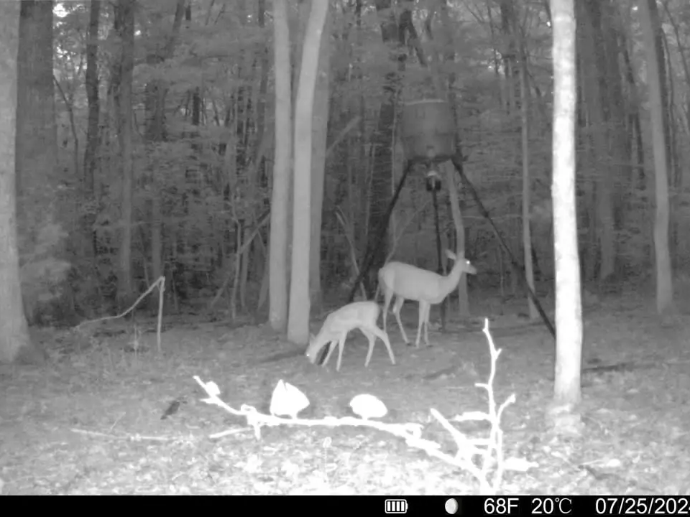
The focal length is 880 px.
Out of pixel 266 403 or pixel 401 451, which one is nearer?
pixel 401 451

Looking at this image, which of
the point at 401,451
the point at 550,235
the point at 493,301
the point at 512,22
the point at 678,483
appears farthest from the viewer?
the point at 550,235

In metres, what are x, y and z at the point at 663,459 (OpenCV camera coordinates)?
(2.16, 1.37, 6.01)

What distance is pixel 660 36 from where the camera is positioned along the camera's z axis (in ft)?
79.1

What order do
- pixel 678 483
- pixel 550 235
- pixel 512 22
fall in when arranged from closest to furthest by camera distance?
pixel 678 483, pixel 512 22, pixel 550 235

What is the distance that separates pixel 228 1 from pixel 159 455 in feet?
54.0

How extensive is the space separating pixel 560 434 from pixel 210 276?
70.1 ft

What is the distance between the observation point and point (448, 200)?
17.1 metres

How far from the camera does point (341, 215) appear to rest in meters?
17.1

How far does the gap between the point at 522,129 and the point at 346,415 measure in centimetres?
793

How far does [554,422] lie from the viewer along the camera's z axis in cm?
705

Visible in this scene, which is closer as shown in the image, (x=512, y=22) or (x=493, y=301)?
(x=512, y=22)

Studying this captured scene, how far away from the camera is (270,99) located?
18431 millimetres

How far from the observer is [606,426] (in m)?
6.94

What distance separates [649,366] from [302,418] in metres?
4.11

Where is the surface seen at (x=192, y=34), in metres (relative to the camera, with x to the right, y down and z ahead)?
(-3.02, -4.43, 17.49)

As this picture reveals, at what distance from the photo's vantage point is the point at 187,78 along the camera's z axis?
17189mm

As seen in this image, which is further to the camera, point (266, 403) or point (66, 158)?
point (66, 158)

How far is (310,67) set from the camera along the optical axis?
11.1 metres

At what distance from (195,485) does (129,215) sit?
13.6 meters

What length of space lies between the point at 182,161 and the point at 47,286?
343 inches

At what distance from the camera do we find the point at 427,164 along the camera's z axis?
42.2 ft

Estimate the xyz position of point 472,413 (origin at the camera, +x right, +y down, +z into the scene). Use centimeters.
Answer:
(64, 79, 446)
